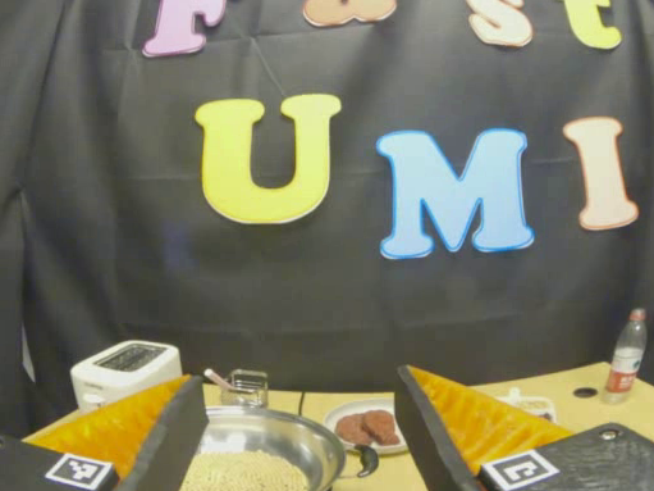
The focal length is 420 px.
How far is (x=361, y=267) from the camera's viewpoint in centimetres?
96.5

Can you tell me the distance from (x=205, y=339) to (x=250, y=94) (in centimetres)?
71.3

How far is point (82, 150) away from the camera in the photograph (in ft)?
3.091

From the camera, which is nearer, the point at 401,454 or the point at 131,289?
the point at 401,454

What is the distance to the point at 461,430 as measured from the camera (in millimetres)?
104

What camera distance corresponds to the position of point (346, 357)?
0.986 metres

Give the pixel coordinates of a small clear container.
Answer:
(246, 386)

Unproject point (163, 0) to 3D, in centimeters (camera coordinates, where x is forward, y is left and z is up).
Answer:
(95.1, 49.6, 81.9)

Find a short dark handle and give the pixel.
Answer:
(367, 460)

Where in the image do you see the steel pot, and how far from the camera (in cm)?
[257, 460], 55.9 cm

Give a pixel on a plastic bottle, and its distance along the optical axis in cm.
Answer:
(625, 355), 65.7 cm

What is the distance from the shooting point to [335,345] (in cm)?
98.4

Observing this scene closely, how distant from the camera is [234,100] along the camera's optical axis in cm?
94.3

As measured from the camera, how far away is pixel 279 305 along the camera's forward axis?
976 mm

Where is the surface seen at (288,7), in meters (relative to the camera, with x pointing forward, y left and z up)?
(0.943, 0.099, 0.737)

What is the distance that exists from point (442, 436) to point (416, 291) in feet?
2.910

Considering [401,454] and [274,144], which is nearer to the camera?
[401,454]

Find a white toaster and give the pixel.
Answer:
(124, 371)

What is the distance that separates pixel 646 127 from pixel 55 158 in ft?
5.591

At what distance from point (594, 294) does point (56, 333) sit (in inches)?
58.16

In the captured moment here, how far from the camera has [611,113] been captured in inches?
35.22
